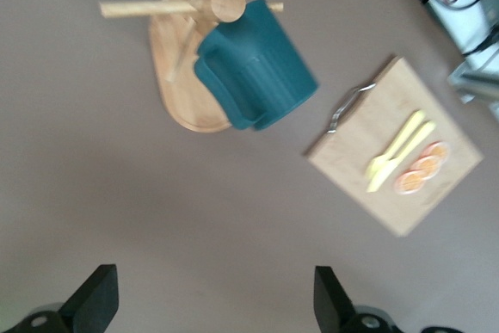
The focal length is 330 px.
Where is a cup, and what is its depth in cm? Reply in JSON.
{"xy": [249, 65], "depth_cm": 27.3}
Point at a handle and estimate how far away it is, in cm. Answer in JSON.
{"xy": [418, 116], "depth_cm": 62.2}
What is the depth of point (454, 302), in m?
0.915
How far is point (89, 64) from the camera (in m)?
0.481
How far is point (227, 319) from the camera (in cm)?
73.9
